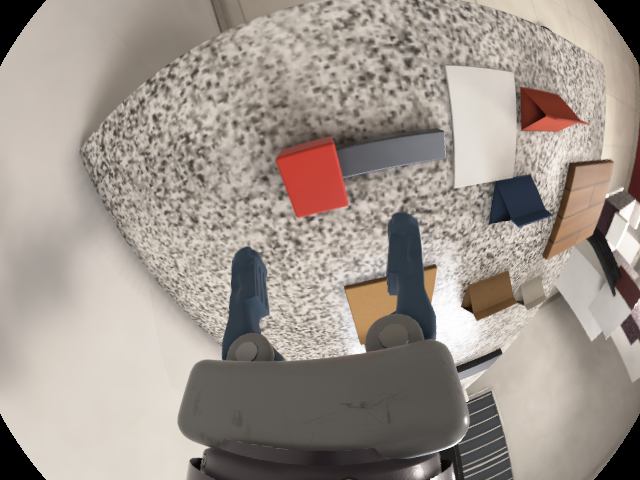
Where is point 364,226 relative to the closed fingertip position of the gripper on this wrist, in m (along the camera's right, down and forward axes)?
(0.043, -0.016, 0.093)

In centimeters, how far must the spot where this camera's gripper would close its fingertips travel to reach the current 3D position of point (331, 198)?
4.3

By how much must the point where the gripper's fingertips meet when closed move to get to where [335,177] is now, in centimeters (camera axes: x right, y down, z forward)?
(0.9, -4.5, 2.0)

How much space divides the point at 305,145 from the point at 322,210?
4.8cm

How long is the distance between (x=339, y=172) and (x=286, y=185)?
0.037m

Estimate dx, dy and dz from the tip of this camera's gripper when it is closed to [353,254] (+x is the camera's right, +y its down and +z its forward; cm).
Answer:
(3.5, 1.3, 11.4)

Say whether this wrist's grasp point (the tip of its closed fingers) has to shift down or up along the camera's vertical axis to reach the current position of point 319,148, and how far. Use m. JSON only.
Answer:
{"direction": "up", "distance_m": 0.061}

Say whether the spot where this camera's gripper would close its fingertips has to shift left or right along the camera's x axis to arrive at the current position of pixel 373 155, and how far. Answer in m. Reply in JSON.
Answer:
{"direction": "right", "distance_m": 0.040}

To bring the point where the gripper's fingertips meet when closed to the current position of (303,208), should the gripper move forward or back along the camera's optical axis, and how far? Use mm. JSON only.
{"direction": "forward", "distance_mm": 33}

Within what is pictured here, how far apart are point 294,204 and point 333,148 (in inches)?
1.90

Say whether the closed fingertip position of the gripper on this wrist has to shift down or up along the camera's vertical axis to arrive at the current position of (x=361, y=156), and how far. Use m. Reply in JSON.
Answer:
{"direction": "up", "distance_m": 0.068}

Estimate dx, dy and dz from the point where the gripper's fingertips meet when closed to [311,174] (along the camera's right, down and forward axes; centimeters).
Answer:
(-0.7, -4.6, 1.8)

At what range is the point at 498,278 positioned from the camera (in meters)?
0.269

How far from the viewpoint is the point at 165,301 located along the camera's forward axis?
273 millimetres

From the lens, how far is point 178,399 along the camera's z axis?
221mm

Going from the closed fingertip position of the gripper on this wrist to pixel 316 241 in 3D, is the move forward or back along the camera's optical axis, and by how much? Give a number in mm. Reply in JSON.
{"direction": "forward", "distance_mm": 102}

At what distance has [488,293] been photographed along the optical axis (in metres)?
0.268

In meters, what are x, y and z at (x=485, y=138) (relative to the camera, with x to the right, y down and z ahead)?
(0.160, -0.098, 0.153)

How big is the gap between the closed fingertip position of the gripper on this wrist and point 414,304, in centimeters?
6.6

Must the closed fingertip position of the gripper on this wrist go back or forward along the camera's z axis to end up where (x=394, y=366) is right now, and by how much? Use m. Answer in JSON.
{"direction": "back", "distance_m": 0.084}
